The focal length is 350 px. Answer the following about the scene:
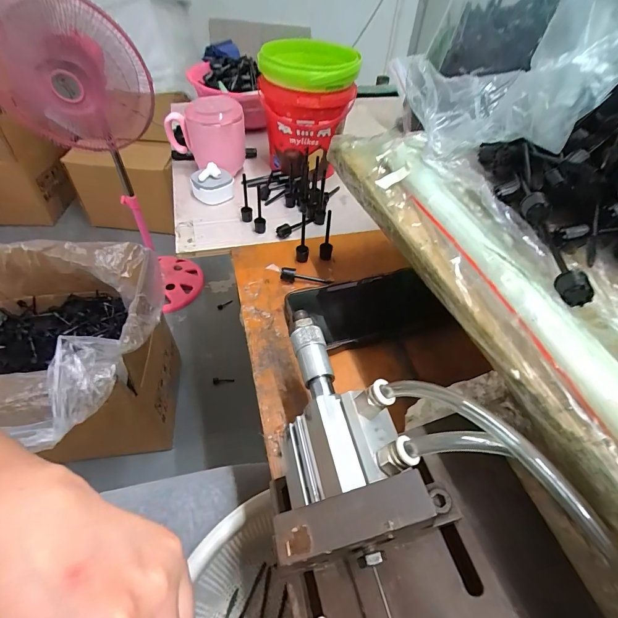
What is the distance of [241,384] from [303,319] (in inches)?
35.00

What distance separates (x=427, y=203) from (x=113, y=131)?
1090 mm

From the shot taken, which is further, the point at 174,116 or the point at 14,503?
the point at 174,116

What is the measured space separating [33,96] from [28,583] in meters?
1.087

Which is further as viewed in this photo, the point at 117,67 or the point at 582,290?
the point at 117,67

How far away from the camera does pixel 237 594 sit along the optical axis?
43.3 cm

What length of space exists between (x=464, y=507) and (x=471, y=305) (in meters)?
0.117

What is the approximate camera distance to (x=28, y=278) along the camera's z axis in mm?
851

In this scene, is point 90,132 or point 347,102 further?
point 90,132

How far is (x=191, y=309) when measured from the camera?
126.4 cm

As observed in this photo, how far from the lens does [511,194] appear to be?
9.69 inches

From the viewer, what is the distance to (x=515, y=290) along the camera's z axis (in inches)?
7.12

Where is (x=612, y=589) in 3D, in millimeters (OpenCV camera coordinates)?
(155, 143, 178)

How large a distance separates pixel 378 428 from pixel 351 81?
1.449 feet

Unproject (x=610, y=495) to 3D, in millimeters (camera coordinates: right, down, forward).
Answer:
(115, 71, 132)

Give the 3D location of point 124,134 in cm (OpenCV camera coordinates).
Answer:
(-53.6, -50.7, 101.1)

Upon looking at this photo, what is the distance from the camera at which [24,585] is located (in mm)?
132

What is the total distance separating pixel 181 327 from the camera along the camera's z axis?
4.006ft

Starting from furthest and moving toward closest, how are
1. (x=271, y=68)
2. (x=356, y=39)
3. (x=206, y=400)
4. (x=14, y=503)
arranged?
1. (x=356, y=39)
2. (x=206, y=400)
3. (x=271, y=68)
4. (x=14, y=503)

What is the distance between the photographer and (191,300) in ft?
4.246

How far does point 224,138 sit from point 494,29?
349mm

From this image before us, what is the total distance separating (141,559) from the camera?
0.150 m

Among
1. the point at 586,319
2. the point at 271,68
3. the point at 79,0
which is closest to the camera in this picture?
the point at 586,319
